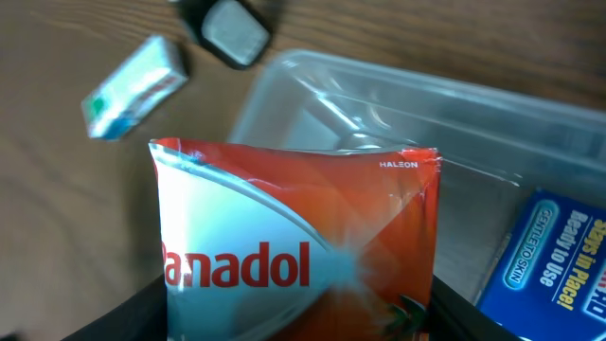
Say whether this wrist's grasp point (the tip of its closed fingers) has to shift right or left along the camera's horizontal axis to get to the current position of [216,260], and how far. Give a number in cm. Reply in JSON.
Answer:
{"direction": "left", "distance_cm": 1.8}

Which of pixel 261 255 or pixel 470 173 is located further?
pixel 470 173

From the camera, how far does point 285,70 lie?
0.139m

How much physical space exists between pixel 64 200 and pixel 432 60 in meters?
0.447

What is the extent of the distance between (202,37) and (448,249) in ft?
0.753

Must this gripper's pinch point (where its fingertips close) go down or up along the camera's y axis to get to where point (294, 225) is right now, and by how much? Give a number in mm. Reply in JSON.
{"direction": "up", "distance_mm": 22}

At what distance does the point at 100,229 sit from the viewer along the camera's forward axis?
345 millimetres

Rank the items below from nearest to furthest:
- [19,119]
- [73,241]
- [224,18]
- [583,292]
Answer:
[583,292] < [224,18] < [73,241] < [19,119]

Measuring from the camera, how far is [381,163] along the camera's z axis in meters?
0.072

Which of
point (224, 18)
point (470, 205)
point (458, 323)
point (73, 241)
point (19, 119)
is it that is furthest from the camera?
point (19, 119)

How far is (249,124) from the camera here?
0.146 metres

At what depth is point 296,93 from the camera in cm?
15.2

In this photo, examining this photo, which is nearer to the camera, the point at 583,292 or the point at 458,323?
the point at 458,323

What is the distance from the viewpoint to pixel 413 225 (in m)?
0.070

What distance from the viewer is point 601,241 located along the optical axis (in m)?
0.133

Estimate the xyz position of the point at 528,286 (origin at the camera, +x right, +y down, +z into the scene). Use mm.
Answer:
(105, 54, 140)

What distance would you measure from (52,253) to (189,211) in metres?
0.436

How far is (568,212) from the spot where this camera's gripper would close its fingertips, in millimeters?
131

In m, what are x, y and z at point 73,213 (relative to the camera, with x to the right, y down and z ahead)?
(-0.280, 0.055, 0.376)

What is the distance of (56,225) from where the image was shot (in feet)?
1.274

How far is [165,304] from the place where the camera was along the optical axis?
68mm

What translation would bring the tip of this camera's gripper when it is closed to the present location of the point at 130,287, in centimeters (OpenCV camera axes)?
(-17.1, 8.4, 21.2)

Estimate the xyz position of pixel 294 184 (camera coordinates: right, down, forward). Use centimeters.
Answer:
(-0.1, 0.3, 6.8)

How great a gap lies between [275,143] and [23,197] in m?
0.479

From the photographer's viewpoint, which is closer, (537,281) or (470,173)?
(537,281)

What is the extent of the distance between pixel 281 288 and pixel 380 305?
23 millimetres

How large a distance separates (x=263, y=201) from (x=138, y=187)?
0.309m
